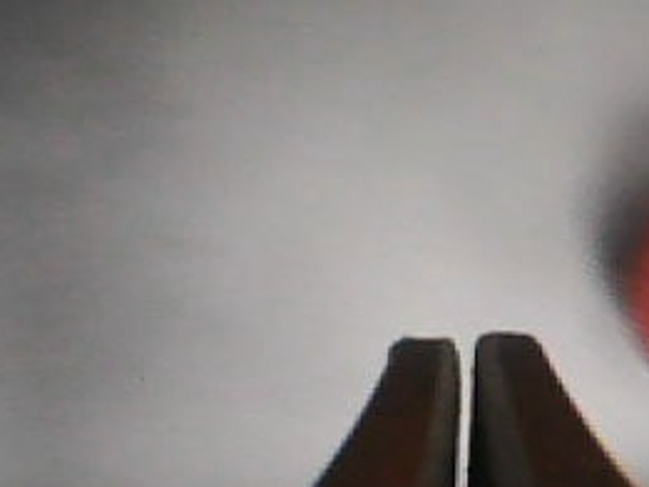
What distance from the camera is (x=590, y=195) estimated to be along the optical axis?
352mm

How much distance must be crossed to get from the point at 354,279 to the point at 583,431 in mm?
259

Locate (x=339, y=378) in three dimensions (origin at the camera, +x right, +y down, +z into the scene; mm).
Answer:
(5, 38, 358)

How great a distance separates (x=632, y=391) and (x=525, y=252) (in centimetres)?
5.0

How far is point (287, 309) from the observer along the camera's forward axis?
357 millimetres

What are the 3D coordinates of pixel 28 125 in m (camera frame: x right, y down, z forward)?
(-0.083, -0.034, 0.358)

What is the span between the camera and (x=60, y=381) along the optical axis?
0.362m

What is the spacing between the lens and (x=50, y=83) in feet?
1.167

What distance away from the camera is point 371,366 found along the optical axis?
0.357 metres

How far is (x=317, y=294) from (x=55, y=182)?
8.0 centimetres

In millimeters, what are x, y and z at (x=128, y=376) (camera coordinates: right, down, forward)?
(-54, 37, 361)

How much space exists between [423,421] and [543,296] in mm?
262

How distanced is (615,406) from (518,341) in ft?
0.825

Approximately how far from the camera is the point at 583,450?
9.4cm

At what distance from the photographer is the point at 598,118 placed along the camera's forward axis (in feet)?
1.151

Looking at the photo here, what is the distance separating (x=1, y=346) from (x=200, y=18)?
0.352 ft

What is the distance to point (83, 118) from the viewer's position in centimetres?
35.6

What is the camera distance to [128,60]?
0.353 m
